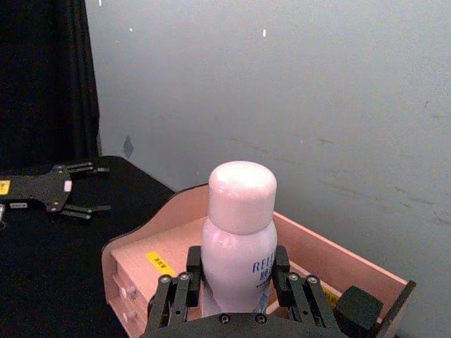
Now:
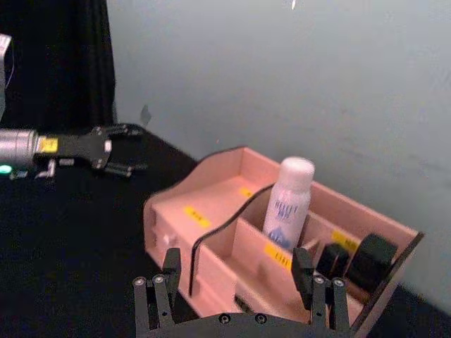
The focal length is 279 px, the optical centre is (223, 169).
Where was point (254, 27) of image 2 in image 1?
[227, 57]
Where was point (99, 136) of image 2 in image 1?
[60, 176]
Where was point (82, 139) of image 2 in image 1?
[38, 180]
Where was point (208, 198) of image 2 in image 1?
[176, 241]
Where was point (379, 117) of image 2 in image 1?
[359, 147]
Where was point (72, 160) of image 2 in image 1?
[24, 204]
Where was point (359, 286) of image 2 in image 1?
out of view
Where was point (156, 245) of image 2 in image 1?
[118, 295]
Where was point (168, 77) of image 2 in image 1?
[148, 108]
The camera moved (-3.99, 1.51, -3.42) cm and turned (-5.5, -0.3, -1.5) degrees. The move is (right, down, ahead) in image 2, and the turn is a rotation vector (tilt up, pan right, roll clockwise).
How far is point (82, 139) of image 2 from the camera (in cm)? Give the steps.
Same point in image 1: (38, 180)
Lens distortion: small
Without the rotation = (38, 180) rotated by (5.5, 0.3, 1.5) degrees = (40, 148)
Disparity in x = 40 - 82 = -42 px
Pixels from centre = 40 - 223 = -183 px
Depth = (focal length × move right - pixels from centre × move ahead) / disparity = (279 × (-3.99) - (-183) × (-3.42)) / (-42) = (-1113.21 - 625.86) / (-42) = -1739.07 / (-42) = 41.4 cm
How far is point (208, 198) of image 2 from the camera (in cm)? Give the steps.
Same point in image 1: (176, 241)
Lens distortion: small
Without the rotation = (176, 241) rotated by (5.5, 0.3, 1.5) degrees = (177, 212)
Disparity in x = 177 - 208 = -31 px
Pixels from centre = 177 - 223 = -46 px
Depth = (focal length × move right - pixels from centre × move ahead) / disparity = (279 × (-3.99) - (-46) × (-3.42)) / (-31) = (-1113.21 - 157.32) / (-31) = -1270.53 / (-31) = 41.0 cm
